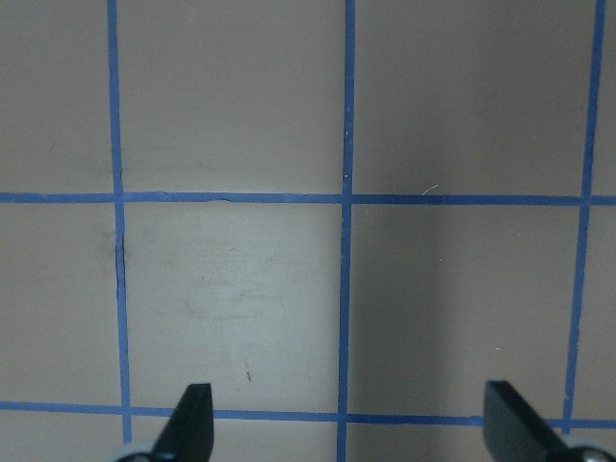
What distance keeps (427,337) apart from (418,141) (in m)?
0.206

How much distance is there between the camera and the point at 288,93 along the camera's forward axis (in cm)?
45.3

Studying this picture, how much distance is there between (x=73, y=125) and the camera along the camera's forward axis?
46.6 centimetres

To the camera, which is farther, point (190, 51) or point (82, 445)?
point (82, 445)

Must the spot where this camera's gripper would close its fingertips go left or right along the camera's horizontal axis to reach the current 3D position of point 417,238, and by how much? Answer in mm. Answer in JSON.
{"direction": "right", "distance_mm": 97}

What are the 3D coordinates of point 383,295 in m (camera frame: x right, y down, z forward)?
(0.075, 0.070, 0.471)

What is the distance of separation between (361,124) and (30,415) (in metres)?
0.492

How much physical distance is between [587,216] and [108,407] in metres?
0.555

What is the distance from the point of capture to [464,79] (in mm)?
443

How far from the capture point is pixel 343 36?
1.457ft

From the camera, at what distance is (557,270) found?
0.460m

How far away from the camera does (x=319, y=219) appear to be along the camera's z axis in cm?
46.5

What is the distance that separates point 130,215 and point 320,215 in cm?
20.2

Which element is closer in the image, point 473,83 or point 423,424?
point 473,83

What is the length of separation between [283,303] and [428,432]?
213 mm

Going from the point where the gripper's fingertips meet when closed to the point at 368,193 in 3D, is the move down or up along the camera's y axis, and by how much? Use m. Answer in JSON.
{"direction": "up", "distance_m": 0.096}

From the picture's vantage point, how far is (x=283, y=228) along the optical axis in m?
0.468

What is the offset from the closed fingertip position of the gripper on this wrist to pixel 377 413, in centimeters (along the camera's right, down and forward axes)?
(6.0, 14.2, 32.5)

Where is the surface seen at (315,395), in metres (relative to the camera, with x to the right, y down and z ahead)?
(0.003, 0.181, 0.487)

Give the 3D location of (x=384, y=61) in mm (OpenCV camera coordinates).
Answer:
(72, -169, 445)

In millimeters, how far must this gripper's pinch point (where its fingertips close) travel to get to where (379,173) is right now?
324

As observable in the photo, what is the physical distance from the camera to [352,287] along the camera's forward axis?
0.472 m

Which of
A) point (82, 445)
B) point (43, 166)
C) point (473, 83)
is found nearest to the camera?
point (473, 83)

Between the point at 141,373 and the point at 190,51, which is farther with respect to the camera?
the point at 141,373

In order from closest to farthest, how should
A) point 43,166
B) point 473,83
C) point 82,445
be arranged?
point 473,83, point 43,166, point 82,445

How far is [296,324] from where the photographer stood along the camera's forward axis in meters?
0.479

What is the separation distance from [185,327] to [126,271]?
0.087 m
